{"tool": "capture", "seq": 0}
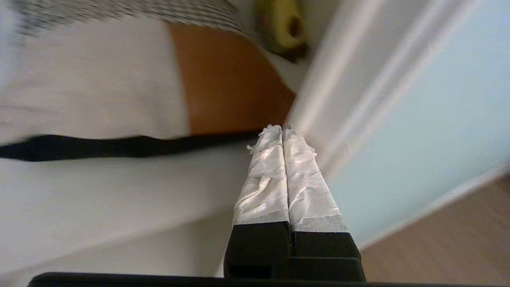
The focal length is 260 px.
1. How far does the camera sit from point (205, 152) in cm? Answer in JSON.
{"estimate_cm": 44.6}
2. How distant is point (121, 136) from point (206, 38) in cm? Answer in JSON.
{"estimate_cm": 26.5}
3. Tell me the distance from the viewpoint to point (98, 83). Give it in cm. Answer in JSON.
{"estimate_cm": 34.4}
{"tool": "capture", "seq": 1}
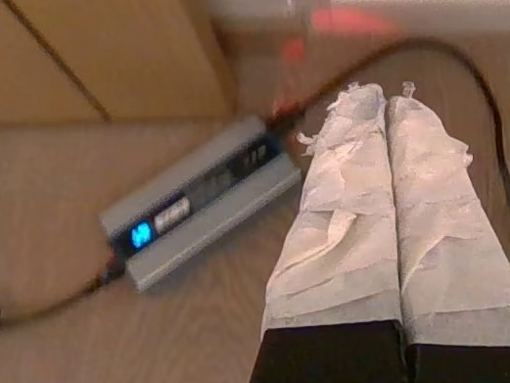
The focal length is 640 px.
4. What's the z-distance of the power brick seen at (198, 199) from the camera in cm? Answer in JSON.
{"estimate_cm": 72.4}
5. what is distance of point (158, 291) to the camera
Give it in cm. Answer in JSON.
{"estimate_cm": 75.4}
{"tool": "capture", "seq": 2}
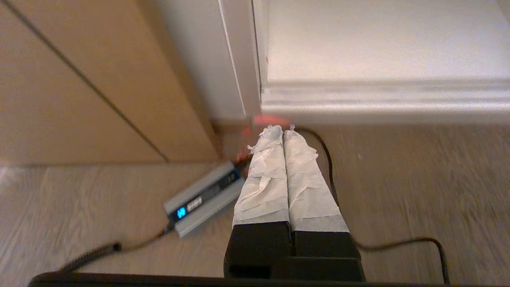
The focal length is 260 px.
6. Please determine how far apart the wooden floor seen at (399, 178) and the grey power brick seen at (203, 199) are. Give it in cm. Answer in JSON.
{"estimate_cm": 54.1}
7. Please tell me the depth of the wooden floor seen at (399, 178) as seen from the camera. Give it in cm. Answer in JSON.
{"estimate_cm": 72.3}
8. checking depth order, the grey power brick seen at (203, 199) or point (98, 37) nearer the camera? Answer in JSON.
{"estimate": "point (98, 37)"}
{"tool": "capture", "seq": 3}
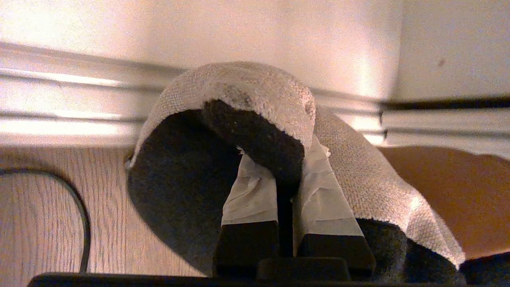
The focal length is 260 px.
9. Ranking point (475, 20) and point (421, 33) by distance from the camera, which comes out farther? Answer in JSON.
{"estimate": "point (421, 33)"}
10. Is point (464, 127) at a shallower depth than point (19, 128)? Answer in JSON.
{"estimate": false}
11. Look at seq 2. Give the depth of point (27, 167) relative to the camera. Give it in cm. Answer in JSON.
{"estimate_cm": 83.1}
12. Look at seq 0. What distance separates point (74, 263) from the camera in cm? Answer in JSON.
{"estimate_cm": 29.6}
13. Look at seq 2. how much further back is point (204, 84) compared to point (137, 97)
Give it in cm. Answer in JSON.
{"estimate_cm": 14.6}
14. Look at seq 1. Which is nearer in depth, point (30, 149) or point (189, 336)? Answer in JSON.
{"estimate": "point (189, 336)"}
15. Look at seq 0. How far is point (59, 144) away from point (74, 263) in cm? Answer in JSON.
{"estimate_cm": 13.8}
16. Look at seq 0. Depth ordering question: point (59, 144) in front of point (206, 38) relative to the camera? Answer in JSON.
{"estimate": true}
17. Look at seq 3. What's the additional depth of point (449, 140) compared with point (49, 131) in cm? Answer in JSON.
{"estimate_cm": 12.2}
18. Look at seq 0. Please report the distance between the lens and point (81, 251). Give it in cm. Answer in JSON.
{"estimate_cm": 30.5}
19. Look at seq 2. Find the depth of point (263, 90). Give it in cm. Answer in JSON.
{"estimate_cm": 80.0}
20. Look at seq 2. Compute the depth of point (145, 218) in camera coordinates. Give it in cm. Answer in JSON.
{"estimate_cm": 73.1}
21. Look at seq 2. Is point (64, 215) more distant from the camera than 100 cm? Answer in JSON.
{"estimate": false}
